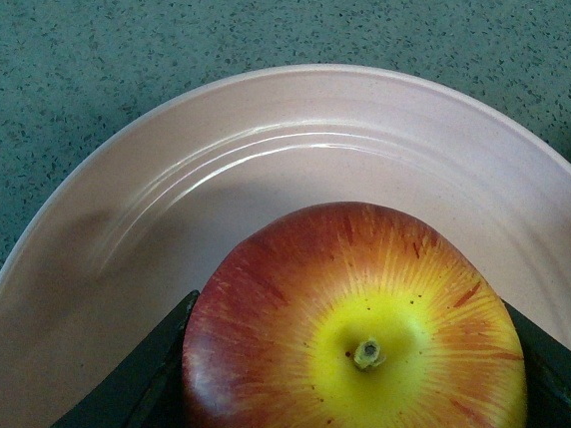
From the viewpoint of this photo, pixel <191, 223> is 14 centimeters away.
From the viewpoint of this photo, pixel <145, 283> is 13 centimeters away.
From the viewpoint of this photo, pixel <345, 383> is 7 centimeters away.
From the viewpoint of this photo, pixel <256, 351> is 7 centimeters away.
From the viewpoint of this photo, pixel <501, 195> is 14 centimeters away.
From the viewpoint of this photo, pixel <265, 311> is 7 centimeters away.
